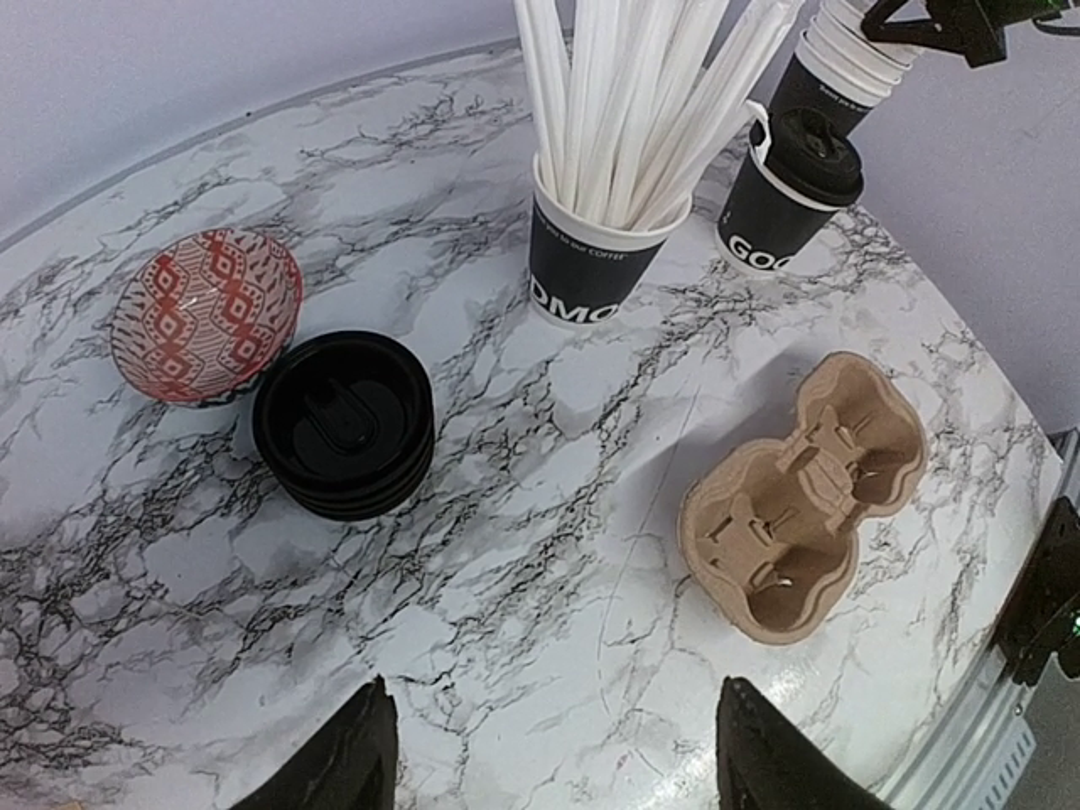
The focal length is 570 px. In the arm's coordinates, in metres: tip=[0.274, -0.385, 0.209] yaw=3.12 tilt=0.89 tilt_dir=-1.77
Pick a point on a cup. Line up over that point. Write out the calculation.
Cup: at (788, 189)
Going straight down, the gripper lands at: (479, 686)
Error right in the image ≈ 0.177 m
Error up in the image ≈ 0.278 m
Image right, in the arm's axes = (cos(yaw), sin(yaw)) = (cos(3.12), sin(3.12)) = (-1.000, 0.022)
Image up, in the arm's axes = (-sin(yaw), cos(yaw)) = (-0.022, -1.000)
Move = error right × image right + error up × image up = 0.177 × (-1.000, 0.022) + 0.278 × (-0.022, -1.000) = (-0.183, -0.274) m
Target = tip + move = (0.274, -0.385) + (-0.183, -0.274) = (0.091, -0.659) m
Distance to move = √((-0.183)² + (-0.274)²) = 0.329 m
Lined up already (within 0.02 m)? 0.329 ≥ 0.02, so no
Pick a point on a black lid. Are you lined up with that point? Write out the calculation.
Black lid: at (812, 159)
Going straight down, the gripper lands at: (479, 686)
Error right in the image ≈ 0.191 m
Error up in the image ≈ 0.293 m
Image right, in the arm's axes = (cos(yaw), sin(yaw)) = (cos(3.12), sin(3.12)) = (-1.000, 0.022)
Image up, in the arm's axes = (-sin(yaw), cos(yaw)) = (-0.022, -1.000)
Move = error right × image right + error up × image up = 0.191 × (-1.000, 0.022) + 0.293 × (-0.022, -1.000) = (-0.197, -0.289) m
Target = tip + move = (0.274, -0.385) + (-0.197, -0.289) = (0.077, -0.674) m
Distance to move = √((-0.197)² + (-0.289)²) = 0.350 m
Lined up (within 0.02 m)? 0.350 ≥ 0.02, so no
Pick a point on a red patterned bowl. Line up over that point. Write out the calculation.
Red patterned bowl: at (208, 313)
Going straight down, the gripper lands at: (479, 686)
Error right in the image ≈ -0.183 m
Error up in the image ≈ 0.206 m
Image right, in the arm's axes = (cos(yaw), sin(yaw)) = (cos(3.12), sin(3.12)) = (-1.000, 0.022)
Image up, in the arm's axes = (-sin(yaw), cos(yaw)) = (-0.022, -1.000)
Move = error right × image right + error up × image up = -0.183 × (-1.000, 0.022) + 0.206 × (-0.022, -1.000) = (0.178, -0.210) m
Target = tip + move = (0.274, -0.385) + (0.178, -0.210) = (0.452, -0.595) m
Distance to move = √(0.178² + (-0.210)²) = 0.275 m
Lined up already (within 0.02 m)? 0.275 ≥ 0.02, so no
